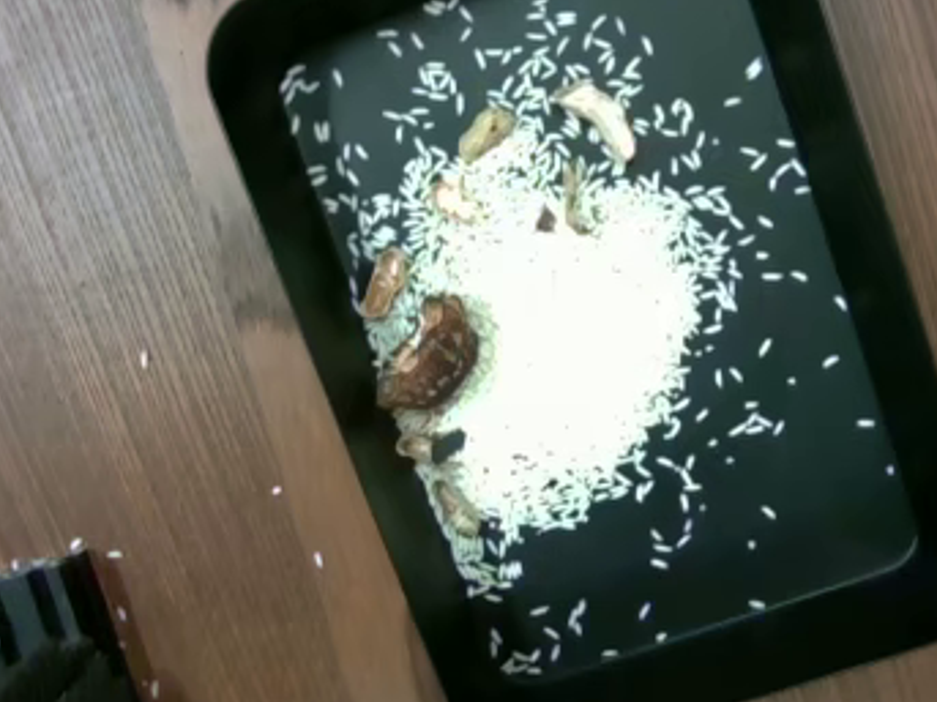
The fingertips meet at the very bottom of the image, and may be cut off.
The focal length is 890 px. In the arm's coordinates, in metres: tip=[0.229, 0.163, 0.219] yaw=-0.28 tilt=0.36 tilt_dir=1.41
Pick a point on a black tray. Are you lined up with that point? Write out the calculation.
Black tray: at (872, 561)
Going straight down, the gripper lands at: (570, 401)
Error right in the picture ≈ 0.112 m
Error up in the picture ≈ -0.058 m
Picture right, in the arm's axes = (cos(yaw), sin(yaw)) = (cos(-0.28), sin(-0.28)) = (0.961, -0.276)
Picture up, in the arm's axes = (-sin(yaw), cos(yaw)) = (0.276, 0.961)
Move = error right × picture right + error up × picture up = 0.112 × (0.961, -0.276) + (-0.058) × (0.276, 0.961) = (0.092, -0.087) m
New position = tip + move = (0.229, 0.163) + (0.092, -0.087) = (0.321, 0.076) m
Distance to move = √(0.092² + (-0.087)²) = 0.127 m
Lined up (within 0.02 m)? 0.127 ≥ 0.02, so no
